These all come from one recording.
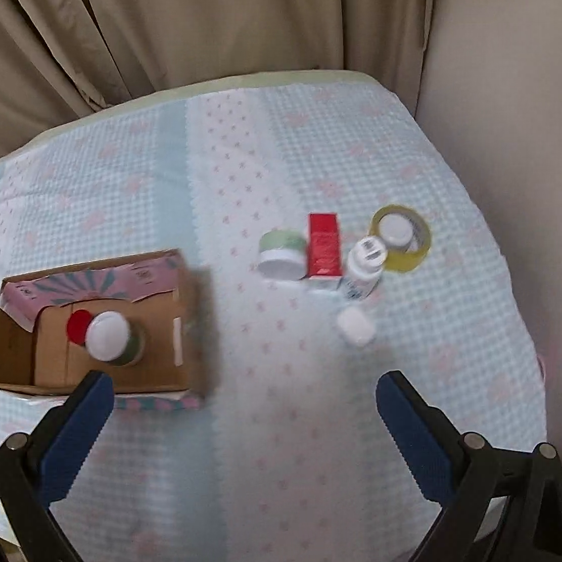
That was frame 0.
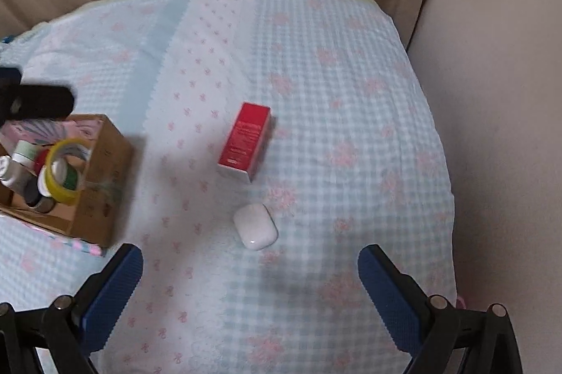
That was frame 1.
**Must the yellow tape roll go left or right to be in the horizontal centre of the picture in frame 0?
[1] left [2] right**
[1] left

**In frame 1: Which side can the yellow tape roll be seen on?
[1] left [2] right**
[1] left

